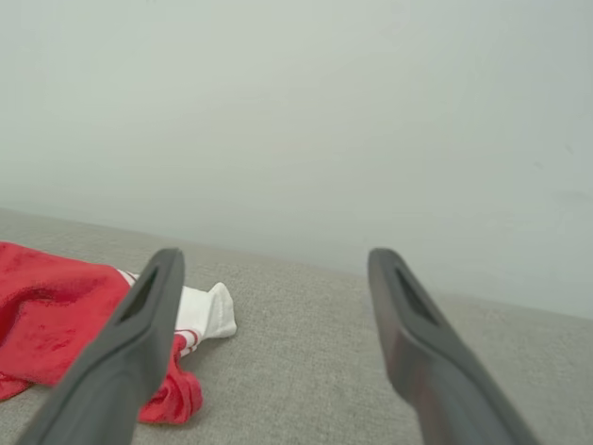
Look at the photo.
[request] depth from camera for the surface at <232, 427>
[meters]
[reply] 0.257
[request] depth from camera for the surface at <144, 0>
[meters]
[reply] 0.593
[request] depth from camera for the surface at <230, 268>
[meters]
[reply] 0.445
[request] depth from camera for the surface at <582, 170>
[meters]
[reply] 0.548
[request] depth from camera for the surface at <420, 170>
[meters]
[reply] 0.587
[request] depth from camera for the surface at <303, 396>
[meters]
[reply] 0.286
